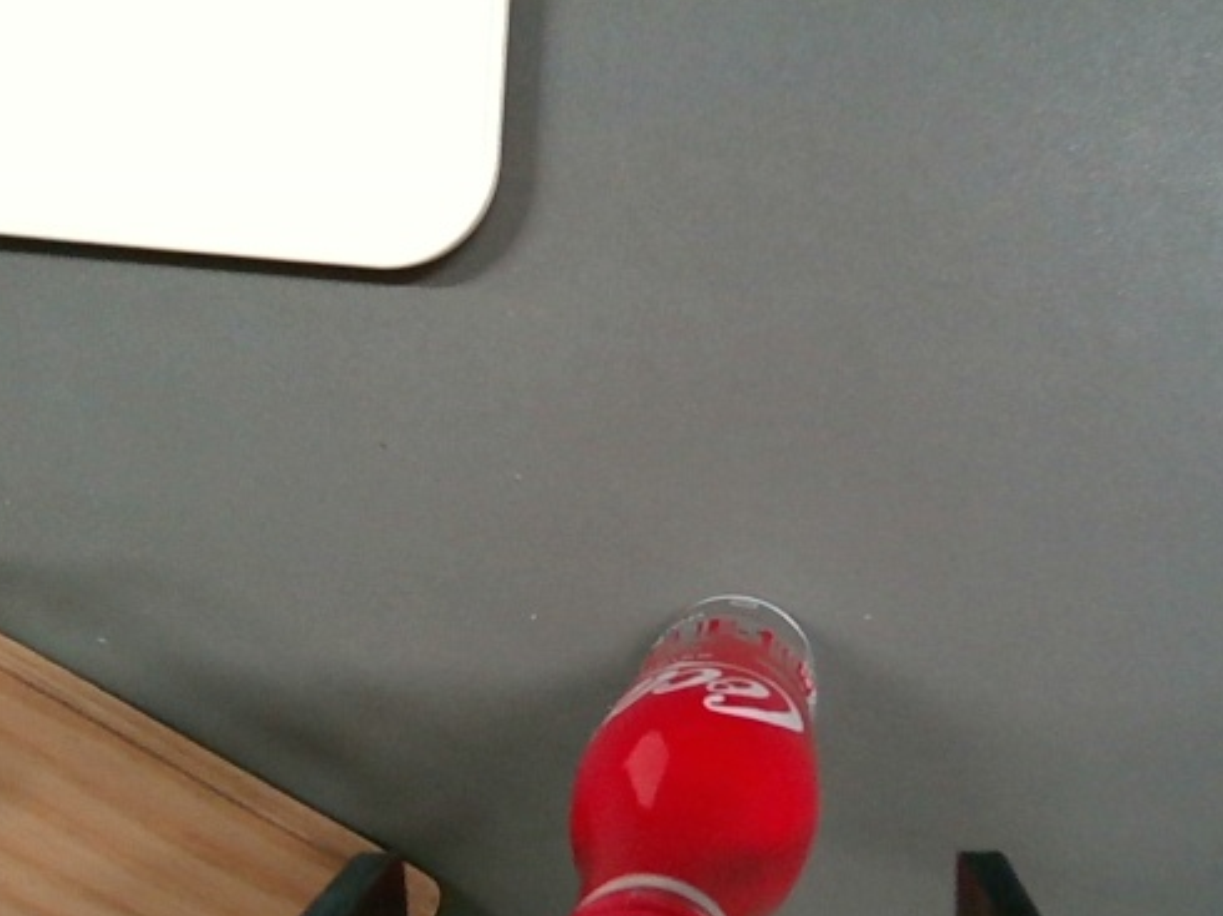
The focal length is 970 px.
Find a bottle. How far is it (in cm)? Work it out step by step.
Pixel: (695, 814)
Edges: (572, 836), (790, 890)
Size in pixels = √((790 − 572)² + (890 − 836)²) = 225 px
Actual size ≈ 4.4 cm
Depth = focal length × actual size / size in pixels = 970 × 4.4 / 225 = 19.0 cm
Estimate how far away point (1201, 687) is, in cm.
30.6
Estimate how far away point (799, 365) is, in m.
0.30
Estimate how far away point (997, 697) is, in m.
0.31
